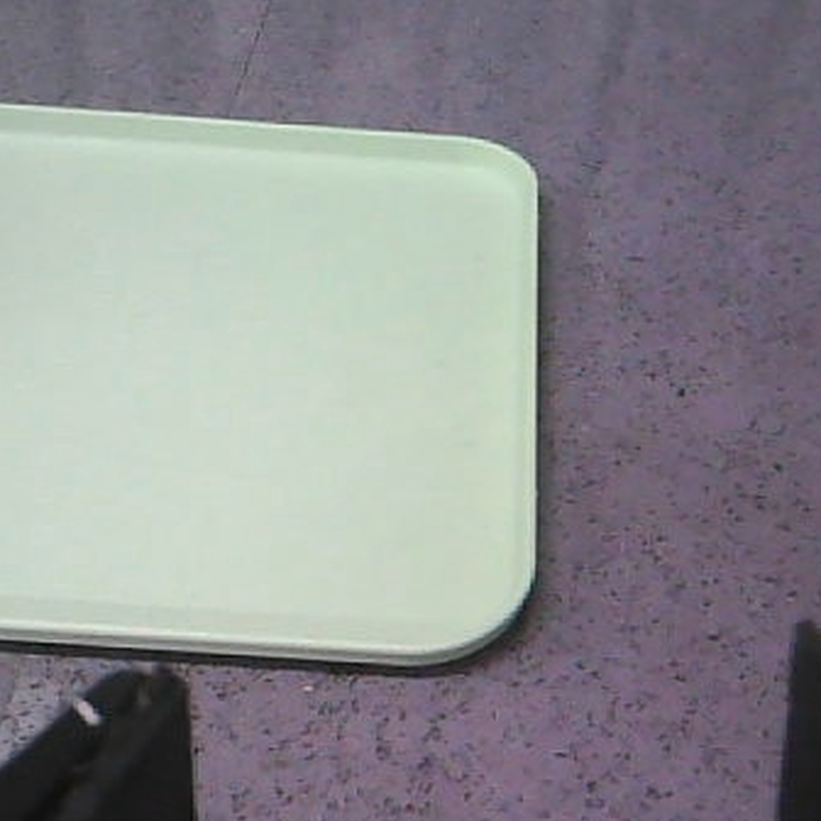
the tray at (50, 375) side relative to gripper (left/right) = Left.
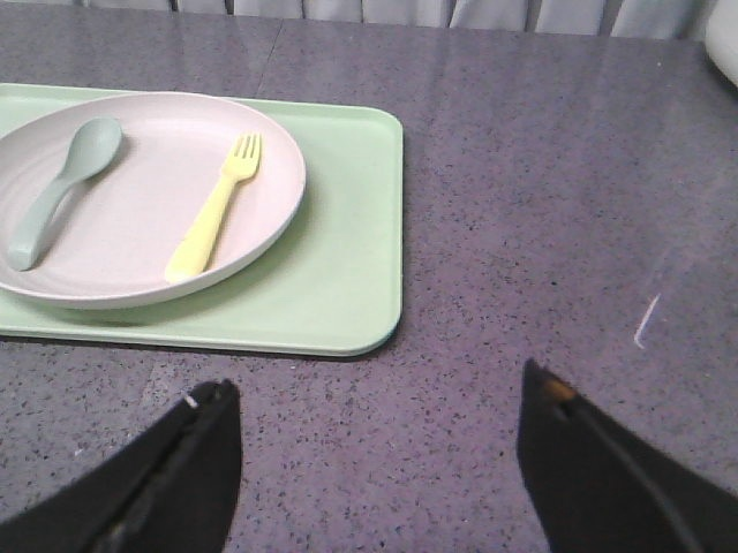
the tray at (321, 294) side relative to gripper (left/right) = Left.
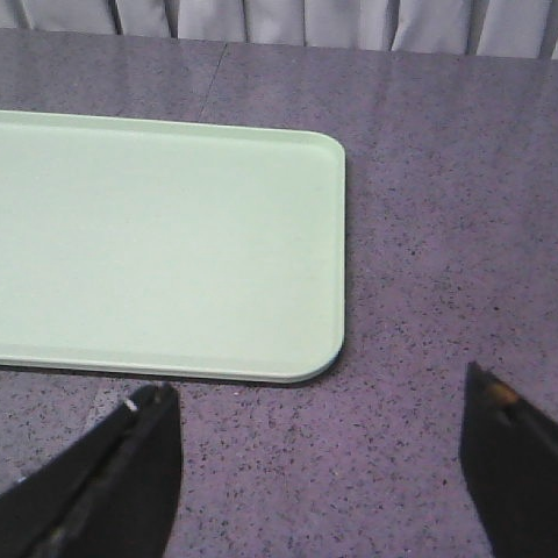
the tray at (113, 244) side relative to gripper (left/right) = Left.
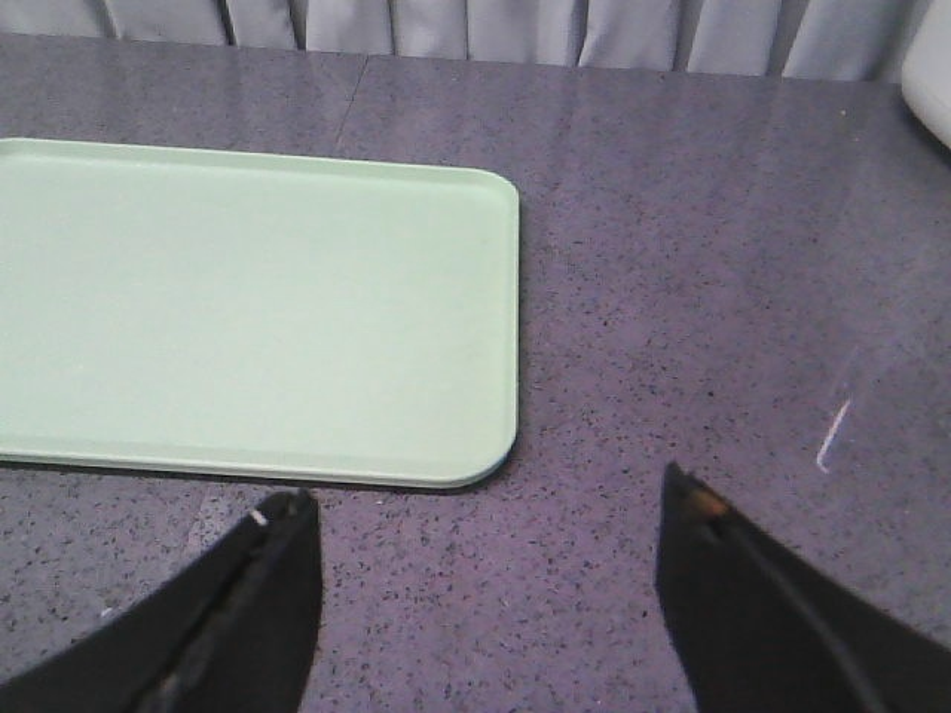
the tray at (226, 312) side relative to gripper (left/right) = Left.
